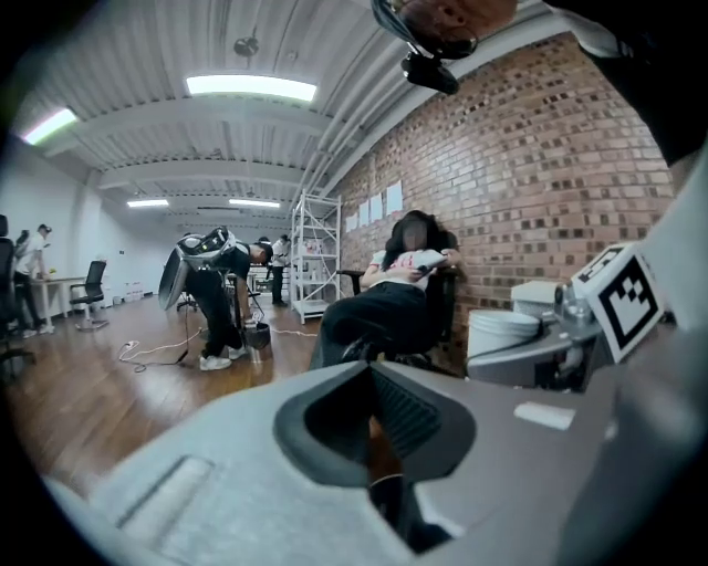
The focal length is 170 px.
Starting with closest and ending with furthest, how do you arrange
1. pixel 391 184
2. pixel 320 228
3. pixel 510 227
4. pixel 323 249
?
pixel 510 227
pixel 391 184
pixel 320 228
pixel 323 249

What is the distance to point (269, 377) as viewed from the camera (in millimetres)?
957

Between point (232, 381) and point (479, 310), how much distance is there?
1582 millimetres

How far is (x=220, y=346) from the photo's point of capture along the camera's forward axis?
1043mm

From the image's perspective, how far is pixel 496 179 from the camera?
0.67 meters

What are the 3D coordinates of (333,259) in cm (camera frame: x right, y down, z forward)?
(-41.1, -31.2, 249.7)

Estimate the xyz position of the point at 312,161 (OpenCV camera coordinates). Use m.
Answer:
(-0.711, -1.746, 2.113)

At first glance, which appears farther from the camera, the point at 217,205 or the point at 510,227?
the point at 217,205

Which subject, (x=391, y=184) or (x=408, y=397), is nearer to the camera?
(x=408, y=397)

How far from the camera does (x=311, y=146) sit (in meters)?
2.18

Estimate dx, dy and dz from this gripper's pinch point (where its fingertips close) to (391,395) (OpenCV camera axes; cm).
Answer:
(0.9, 1.0, -3.0)

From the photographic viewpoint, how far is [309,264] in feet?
9.85

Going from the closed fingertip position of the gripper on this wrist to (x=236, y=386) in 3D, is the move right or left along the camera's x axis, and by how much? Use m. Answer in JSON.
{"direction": "left", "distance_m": 0.791}

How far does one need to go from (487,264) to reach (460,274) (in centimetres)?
24.8

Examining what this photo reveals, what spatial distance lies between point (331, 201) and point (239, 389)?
2.39m

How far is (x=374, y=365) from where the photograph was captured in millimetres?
99

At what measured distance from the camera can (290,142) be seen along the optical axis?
2012mm

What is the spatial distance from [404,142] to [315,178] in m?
1.94

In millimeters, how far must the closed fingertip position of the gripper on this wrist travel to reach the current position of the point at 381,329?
376

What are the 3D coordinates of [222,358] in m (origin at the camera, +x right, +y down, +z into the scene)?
(-1.097, 0.633, 1.030)

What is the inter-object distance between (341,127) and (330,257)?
1.74 meters

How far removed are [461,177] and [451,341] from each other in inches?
40.89

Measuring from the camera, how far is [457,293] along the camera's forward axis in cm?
93.5

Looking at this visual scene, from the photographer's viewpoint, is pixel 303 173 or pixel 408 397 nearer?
pixel 408 397

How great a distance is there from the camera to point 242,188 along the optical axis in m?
3.09

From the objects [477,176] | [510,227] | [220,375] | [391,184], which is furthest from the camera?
[391,184]

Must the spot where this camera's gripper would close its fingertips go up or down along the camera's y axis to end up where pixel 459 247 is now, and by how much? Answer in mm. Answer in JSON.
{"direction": "up", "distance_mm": 251}
